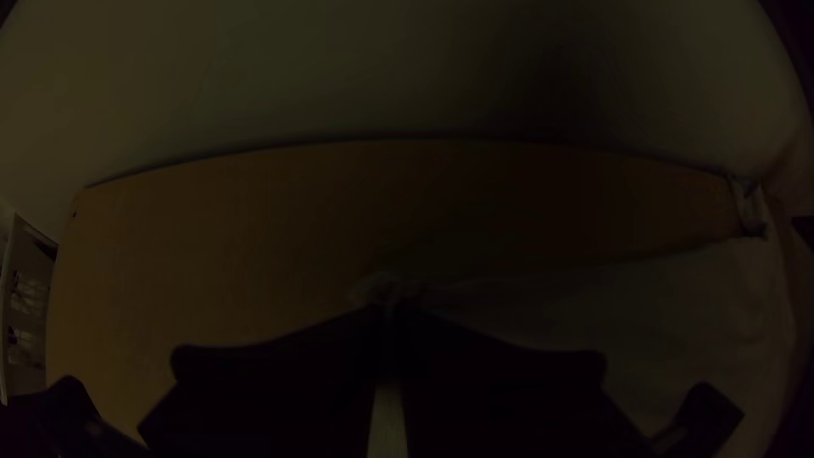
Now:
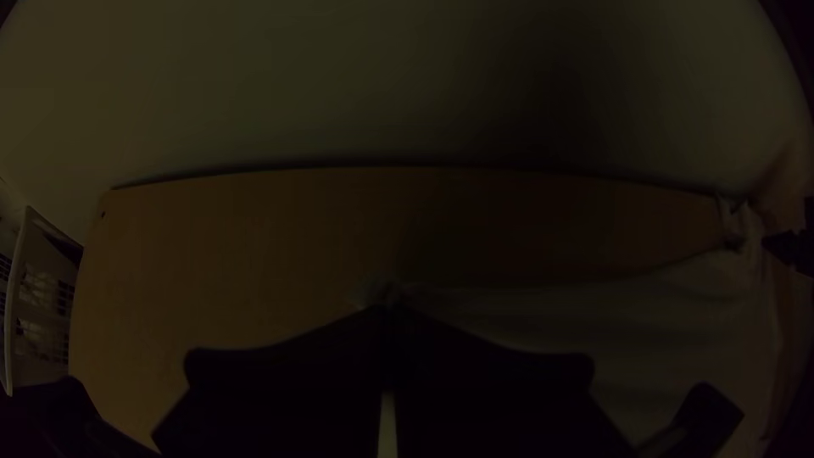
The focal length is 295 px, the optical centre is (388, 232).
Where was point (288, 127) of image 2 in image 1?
[246, 104]
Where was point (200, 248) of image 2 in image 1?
[153, 247]
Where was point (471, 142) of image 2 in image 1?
[459, 110]
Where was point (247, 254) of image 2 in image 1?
[197, 250]
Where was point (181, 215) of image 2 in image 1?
[138, 210]
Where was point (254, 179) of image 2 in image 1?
[210, 165]
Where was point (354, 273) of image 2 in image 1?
[314, 271]
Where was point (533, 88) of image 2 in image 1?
[530, 43]
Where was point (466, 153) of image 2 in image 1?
[455, 124]
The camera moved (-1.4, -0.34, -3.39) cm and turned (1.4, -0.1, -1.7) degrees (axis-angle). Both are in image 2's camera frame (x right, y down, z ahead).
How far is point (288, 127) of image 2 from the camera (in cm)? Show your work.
Same point in image 1: (246, 104)
Lens distortion: too large to triangulate
Depth by eye ≈ 18.5 cm
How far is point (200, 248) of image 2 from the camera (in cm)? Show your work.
Same point in image 1: (153, 247)
Lens distortion: too large to triangulate
Depth by eye ≈ 16.5 cm
